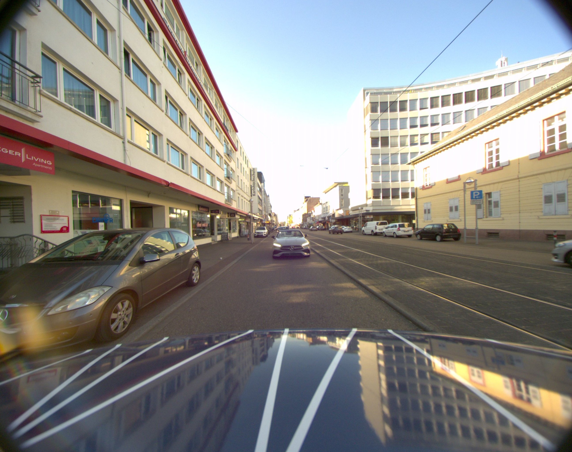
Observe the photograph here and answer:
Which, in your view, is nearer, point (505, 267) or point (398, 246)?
point (505, 267)

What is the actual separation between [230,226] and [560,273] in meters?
25.4

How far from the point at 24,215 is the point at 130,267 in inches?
182

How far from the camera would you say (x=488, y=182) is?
52.7 ft

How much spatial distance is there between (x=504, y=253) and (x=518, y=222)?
645 cm

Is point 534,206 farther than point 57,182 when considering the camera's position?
Yes

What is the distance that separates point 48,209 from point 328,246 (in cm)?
1337

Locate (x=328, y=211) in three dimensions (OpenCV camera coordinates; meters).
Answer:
(14.99, -6.13, 72.98)

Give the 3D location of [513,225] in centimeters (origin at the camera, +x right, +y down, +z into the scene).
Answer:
(1621, -19, 1439)

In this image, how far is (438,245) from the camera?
14371 mm

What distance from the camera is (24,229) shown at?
16.8 feet

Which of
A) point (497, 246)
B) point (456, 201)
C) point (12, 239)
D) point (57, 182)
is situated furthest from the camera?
point (456, 201)

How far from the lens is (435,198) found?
2157 cm

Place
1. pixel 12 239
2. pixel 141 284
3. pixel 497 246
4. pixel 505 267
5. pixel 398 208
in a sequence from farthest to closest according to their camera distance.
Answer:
pixel 398 208 → pixel 497 246 → pixel 505 267 → pixel 12 239 → pixel 141 284

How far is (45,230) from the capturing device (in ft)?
18.0

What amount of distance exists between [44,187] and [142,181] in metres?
2.29

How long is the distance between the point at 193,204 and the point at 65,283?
494 inches

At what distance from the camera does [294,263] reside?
9.17 m

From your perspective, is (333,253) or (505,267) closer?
(505,267)

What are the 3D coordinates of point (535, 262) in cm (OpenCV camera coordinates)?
(994, 135, 803)

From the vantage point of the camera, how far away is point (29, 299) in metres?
2.43

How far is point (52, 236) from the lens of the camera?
18.6 feet

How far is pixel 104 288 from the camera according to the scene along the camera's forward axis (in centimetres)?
281
